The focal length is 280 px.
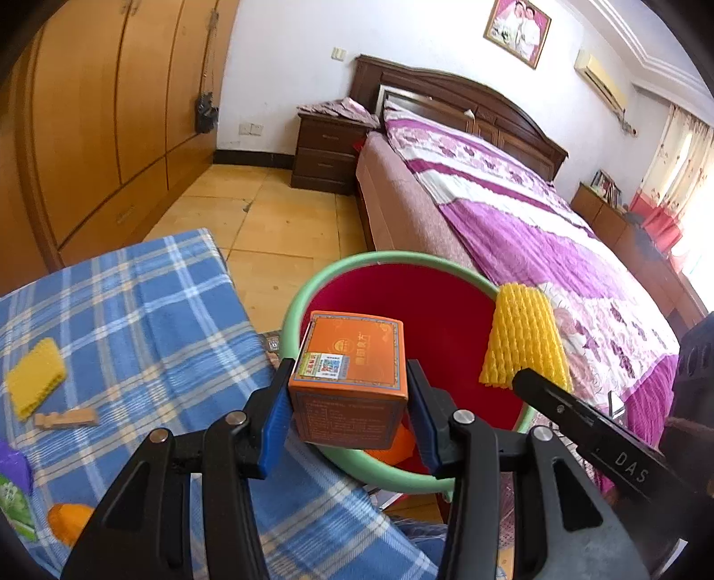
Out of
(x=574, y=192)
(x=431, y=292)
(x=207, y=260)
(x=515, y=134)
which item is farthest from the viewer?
(x=574, y=192)

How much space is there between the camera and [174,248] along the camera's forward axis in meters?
0.273

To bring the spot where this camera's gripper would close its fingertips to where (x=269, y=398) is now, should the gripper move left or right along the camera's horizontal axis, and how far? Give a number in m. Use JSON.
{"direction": "left", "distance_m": 0.028}

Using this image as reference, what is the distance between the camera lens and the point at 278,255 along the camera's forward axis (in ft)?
3.876

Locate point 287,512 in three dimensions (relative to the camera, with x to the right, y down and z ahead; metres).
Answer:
(-0.041, 0.136, 0.129)

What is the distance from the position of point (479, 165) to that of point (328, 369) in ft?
5.702

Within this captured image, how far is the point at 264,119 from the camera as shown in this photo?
160.4 cm

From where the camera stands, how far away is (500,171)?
1.475 meters

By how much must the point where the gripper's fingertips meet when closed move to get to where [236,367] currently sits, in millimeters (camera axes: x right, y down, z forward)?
(-91, 22, 65)

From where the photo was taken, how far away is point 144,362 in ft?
0.559

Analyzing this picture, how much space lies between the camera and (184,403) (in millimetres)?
161

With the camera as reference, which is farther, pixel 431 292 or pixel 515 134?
pixel 515 134

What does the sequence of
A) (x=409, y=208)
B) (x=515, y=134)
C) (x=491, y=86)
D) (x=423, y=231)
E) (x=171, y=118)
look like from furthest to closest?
(x=515, y=134) > (x=491, y=86) > (x=171, y=118) > (x=409, y=208) > (x=423, y=231)

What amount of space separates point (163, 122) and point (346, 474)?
4.730 ft

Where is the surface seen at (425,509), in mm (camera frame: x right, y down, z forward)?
(189, 563, 540)

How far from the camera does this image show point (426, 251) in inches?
27.22

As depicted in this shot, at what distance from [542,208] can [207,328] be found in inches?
63.84

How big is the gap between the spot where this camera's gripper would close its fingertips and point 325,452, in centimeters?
7.4

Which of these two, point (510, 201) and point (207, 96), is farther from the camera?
point (207, 96)

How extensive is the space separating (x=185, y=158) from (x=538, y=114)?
2.710 m

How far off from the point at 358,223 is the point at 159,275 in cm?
138.8

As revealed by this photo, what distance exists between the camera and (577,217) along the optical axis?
153.8cm

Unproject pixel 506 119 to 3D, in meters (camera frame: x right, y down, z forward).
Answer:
(1.245, -1.427, 1.633)

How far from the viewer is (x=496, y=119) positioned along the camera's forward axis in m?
1.638

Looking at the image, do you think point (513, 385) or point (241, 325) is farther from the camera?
point (241, 325)

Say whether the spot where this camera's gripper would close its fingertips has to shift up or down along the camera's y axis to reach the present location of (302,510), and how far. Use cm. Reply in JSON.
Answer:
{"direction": "down", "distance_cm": 10.1}

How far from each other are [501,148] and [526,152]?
0.306 meters
